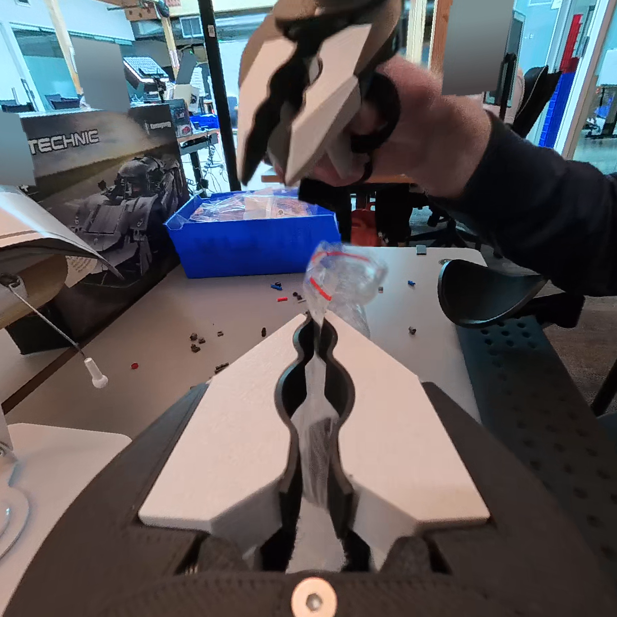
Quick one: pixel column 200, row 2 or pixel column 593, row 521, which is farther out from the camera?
Pixel column 200, row 2 is further away.
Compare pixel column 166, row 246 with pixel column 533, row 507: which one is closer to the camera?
Pixel column 533, row 507 is in front.
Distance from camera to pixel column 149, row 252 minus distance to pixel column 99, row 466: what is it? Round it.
Just about 33cm.
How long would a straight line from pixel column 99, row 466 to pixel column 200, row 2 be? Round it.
Somewhere around 155cm.
